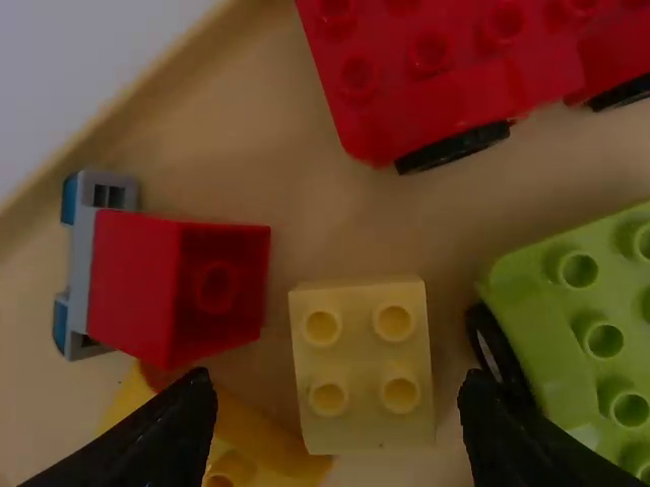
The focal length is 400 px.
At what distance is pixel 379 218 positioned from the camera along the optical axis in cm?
11.3

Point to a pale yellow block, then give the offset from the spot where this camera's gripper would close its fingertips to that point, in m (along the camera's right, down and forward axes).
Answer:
(363, 366), offset (0.006, -0.006, -0.001)

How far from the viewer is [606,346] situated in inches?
3.35

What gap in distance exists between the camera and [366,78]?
8.9cm

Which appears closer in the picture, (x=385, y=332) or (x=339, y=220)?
(x=385, y=332)

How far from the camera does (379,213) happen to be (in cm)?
11.3

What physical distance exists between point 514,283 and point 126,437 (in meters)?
0.078

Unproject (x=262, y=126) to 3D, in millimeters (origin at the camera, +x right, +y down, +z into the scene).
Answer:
(-21, -35, 114)

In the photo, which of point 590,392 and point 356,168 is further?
point 356,168

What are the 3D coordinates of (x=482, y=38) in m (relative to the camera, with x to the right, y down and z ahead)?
(0.032, -0.045, 0.084)

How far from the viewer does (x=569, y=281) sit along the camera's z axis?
86 millimetres

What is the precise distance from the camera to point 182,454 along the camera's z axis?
0.258 ft

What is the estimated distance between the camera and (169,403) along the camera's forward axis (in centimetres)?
7.3

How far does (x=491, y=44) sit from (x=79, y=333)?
12.4cm

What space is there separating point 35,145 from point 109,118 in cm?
3.5

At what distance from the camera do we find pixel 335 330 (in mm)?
93

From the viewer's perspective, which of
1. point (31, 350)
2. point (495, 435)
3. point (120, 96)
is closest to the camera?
point (495, 435)

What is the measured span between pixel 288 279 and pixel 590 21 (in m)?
0.095
